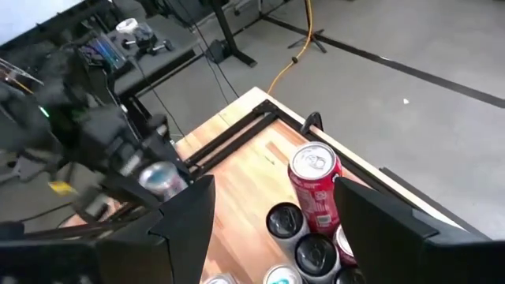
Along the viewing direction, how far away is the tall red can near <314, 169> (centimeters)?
29.2 centimeters
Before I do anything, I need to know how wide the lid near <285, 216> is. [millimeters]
53 millimeters
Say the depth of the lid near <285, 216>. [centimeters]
36.3 centimeters
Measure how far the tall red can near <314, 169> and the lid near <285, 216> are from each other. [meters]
0.106 meters
